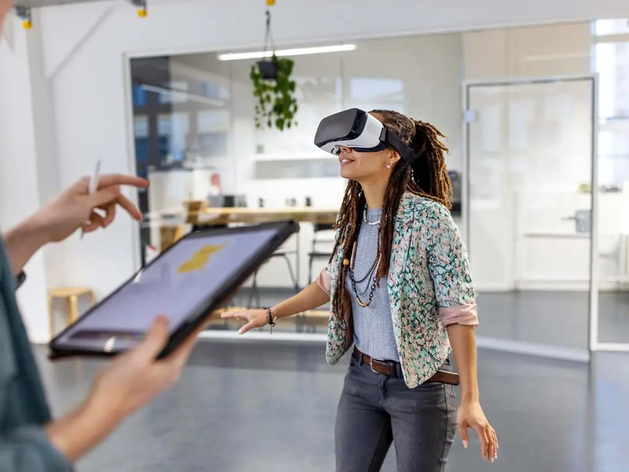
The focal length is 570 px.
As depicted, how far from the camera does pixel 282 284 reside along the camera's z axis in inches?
205

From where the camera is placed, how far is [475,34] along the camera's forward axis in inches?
195

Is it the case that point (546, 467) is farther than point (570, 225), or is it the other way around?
point (570, 225)

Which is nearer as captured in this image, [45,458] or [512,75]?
[45,458]

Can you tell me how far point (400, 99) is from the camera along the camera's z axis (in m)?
5.29

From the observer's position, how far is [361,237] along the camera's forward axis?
1.81m

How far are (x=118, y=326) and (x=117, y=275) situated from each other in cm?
512

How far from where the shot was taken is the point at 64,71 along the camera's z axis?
536cm

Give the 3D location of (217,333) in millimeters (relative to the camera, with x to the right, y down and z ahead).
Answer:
(-915, 921, 5406)

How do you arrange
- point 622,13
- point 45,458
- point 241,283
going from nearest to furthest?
point 45,458 → point 241,283 → point 622,13

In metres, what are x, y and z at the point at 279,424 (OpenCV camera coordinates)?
(-0.20, 1.10, 3.33)

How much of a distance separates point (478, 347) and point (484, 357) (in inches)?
13.1

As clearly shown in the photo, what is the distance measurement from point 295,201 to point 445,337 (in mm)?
3511

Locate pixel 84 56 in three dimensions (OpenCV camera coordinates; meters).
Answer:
(-2.14, -1.67, 5.32)

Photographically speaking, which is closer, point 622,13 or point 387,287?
point 387,287

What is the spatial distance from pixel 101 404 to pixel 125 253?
5.16m

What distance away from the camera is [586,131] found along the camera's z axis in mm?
4648

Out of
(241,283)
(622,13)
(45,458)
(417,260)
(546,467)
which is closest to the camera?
(45,458)

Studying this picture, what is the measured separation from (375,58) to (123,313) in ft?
15.3

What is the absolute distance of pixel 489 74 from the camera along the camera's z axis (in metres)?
5.19

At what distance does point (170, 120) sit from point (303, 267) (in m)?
1.85

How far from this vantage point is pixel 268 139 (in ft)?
16.7

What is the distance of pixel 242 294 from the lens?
16.9ft
